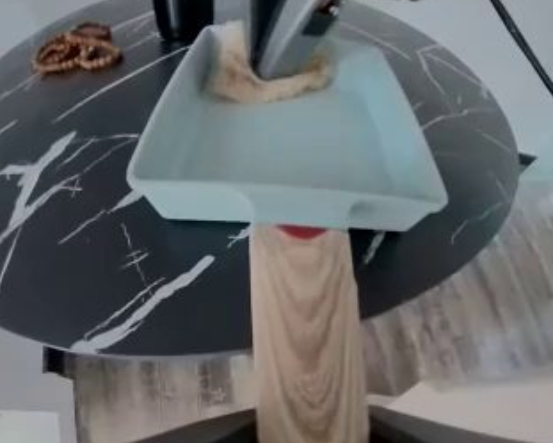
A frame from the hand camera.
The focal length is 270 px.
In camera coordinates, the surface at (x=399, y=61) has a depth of 32.0 centimeters.
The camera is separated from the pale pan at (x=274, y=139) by 18.9 centimeters.
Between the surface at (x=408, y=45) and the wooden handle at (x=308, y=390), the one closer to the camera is the wooden handle at (x=308, y=390).
